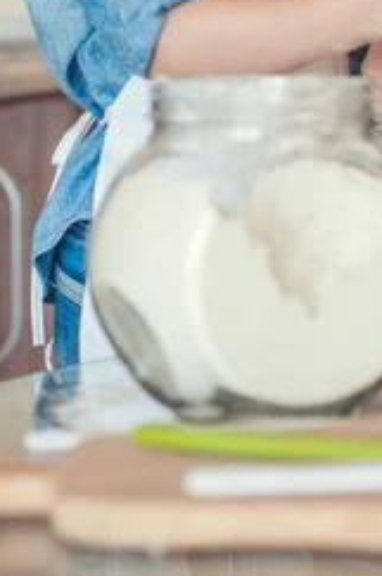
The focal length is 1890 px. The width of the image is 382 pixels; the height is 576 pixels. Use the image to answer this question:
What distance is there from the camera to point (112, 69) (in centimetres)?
123

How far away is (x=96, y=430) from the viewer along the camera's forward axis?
2.60 ft

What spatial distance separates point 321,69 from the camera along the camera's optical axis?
1.27m

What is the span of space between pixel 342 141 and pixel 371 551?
0.18m

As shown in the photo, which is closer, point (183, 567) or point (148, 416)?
point (183, 567)

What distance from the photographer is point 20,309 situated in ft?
9.56

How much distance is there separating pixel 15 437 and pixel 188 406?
3.3 inches

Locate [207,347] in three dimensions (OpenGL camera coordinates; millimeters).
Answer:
(6, -23, -727)

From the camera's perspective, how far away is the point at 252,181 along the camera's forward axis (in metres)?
0.74

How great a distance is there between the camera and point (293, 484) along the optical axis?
67cm

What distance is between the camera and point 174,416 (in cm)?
79

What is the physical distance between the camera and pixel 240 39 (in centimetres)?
107

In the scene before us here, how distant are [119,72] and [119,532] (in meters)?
0.61

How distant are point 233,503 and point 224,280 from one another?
94 millimetres

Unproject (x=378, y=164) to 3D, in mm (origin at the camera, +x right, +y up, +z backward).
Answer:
(75, 49, -758)

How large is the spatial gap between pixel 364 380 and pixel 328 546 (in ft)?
0.39

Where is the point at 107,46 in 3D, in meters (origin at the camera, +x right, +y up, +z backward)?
(-0.05, 0.15, -1.20)

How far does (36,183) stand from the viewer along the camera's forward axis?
2933mm

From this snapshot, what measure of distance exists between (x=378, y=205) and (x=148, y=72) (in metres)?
0.40
